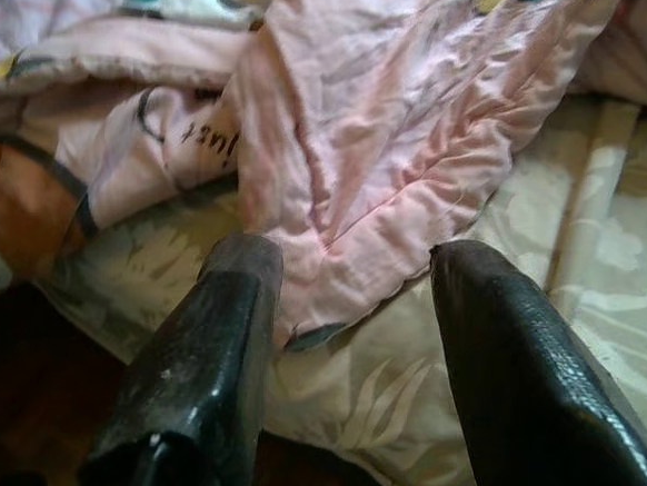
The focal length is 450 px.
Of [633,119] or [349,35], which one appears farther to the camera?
[633,119]

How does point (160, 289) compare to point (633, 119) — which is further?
point (633, 119)

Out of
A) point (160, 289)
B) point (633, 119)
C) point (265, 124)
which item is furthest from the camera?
point (633, 119)

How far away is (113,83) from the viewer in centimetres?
28.1

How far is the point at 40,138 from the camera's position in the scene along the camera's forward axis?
273 millimetres

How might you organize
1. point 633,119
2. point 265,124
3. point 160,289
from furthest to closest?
point 633,119 → point 160,289 → point 265,124

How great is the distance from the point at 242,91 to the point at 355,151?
7.8cm

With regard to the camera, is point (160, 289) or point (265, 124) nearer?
point (265, 124)

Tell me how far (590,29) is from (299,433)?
0.343 m

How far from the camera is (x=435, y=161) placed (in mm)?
305

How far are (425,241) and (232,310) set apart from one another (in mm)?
236

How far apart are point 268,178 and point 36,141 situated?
150mm

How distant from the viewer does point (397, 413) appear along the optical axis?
270 mm

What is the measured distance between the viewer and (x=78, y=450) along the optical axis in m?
0.728

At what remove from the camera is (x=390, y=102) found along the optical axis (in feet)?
0.968

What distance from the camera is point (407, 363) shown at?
272mm

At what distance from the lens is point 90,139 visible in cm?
27.2

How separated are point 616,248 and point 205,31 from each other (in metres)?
0.325

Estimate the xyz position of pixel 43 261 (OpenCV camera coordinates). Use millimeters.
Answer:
(-178, 12, 282)

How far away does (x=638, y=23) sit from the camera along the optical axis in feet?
1.045

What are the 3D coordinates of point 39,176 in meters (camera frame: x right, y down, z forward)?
(-0.172, -0.040, 0.267)

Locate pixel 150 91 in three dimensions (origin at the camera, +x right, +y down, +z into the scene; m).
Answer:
(-0.110, -0.096, 0.279)
